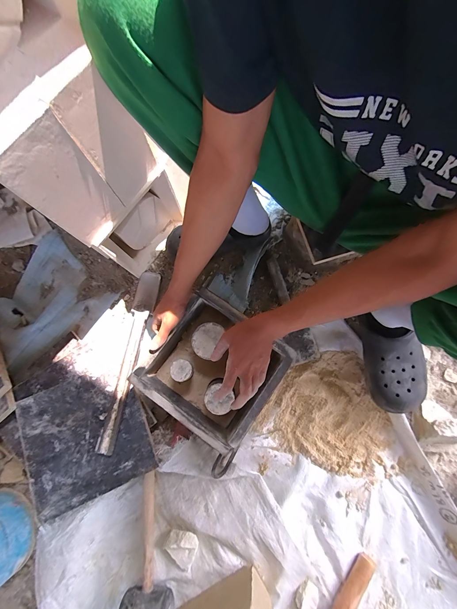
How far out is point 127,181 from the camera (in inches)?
17.63

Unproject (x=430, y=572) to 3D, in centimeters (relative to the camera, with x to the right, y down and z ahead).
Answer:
(40.4, 53.7, 51.0)

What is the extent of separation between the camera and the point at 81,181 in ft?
1.233

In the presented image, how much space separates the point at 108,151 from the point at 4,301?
1.697 ft

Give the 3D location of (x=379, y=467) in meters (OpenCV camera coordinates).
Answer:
(0.323, 0.350, 0.545)

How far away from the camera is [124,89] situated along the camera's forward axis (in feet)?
0.922

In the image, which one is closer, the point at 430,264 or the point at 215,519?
the point at 430,264

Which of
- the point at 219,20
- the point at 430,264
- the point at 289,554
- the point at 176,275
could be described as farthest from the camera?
the point at 289,554

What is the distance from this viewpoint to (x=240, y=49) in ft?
0.718

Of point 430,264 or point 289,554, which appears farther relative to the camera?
point 289,554

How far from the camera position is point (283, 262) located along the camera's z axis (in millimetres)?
667

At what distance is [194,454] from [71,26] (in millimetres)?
686

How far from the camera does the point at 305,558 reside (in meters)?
0.515

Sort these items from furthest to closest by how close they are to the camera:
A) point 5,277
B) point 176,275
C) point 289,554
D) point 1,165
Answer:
1. point 5,277
2. point 289,554
3. point 176,275
4. point 1,165

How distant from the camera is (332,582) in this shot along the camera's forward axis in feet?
1.676

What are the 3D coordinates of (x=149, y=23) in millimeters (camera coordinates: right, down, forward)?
(-70, -249, 226)

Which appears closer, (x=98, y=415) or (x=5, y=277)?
(x=98, y=415)

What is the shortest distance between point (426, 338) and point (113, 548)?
2.437 feet

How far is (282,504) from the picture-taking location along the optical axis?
529mm

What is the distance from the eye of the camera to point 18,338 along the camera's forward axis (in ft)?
2.022

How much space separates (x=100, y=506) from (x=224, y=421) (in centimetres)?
31.9

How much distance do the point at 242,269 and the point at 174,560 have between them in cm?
65.6

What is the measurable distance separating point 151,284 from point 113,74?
43.2 cm
